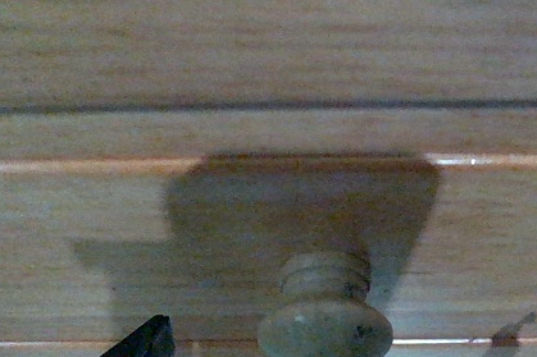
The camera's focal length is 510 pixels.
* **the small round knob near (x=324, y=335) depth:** 8.4 cm
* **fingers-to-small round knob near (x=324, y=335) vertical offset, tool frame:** 1.3 cm up
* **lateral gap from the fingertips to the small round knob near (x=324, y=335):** 1.0 cm to the left
